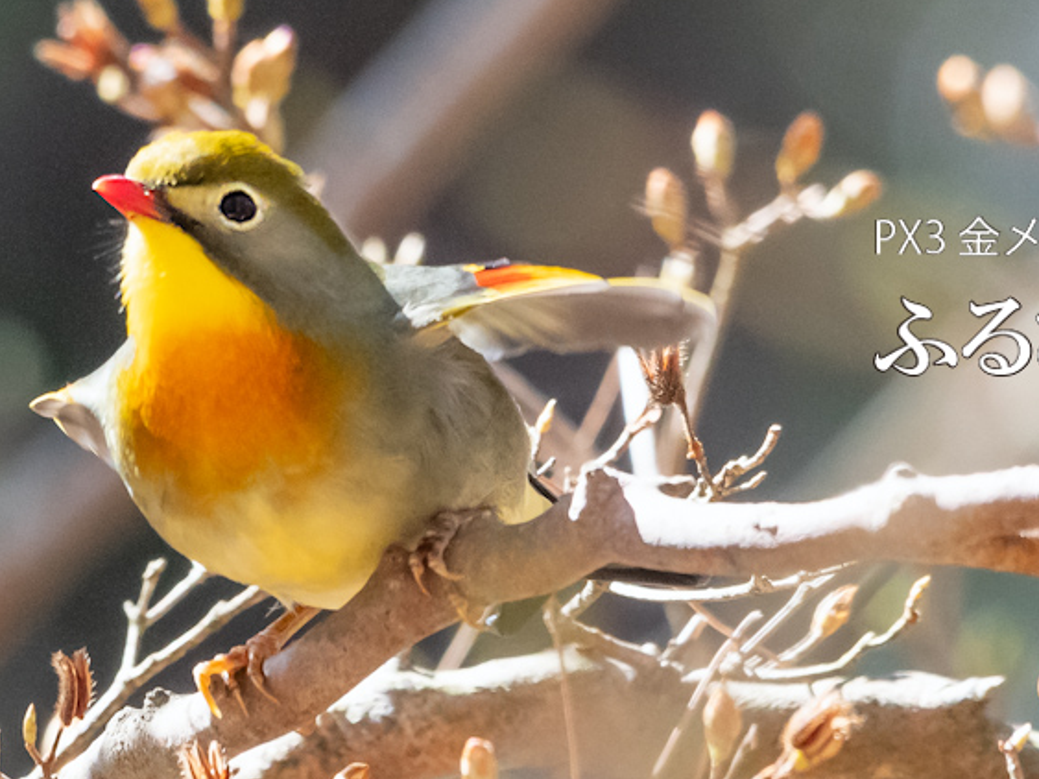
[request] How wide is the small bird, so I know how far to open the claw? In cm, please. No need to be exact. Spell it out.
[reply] Nine centimetres
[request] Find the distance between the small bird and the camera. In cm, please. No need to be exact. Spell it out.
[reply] Twenty-seven centimetres
